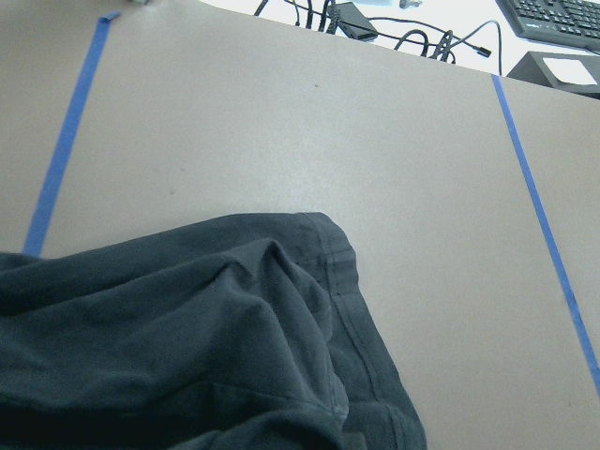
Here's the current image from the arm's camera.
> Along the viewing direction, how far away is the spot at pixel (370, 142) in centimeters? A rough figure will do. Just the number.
38
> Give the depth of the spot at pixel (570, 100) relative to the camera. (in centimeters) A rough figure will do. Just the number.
52
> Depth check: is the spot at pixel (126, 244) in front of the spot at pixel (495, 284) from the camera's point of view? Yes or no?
Yes.
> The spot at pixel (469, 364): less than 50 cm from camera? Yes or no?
Yes.
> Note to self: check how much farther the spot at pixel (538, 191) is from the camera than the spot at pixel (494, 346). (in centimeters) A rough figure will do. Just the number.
10
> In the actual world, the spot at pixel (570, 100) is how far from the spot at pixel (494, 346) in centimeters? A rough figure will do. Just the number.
36
